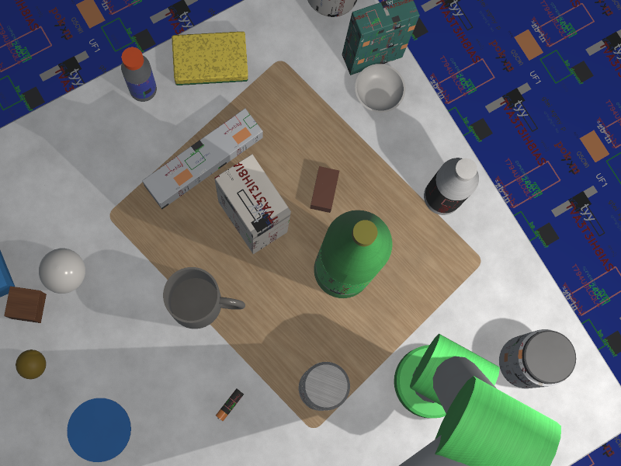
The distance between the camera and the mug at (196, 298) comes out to 1.5 m.
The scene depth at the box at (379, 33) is 1.4 m.
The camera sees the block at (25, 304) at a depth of 1.4 m.
